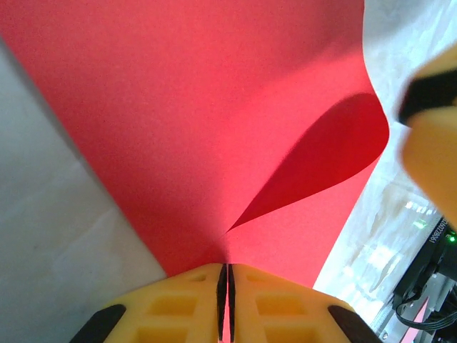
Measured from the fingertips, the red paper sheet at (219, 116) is 5.4 cm away.
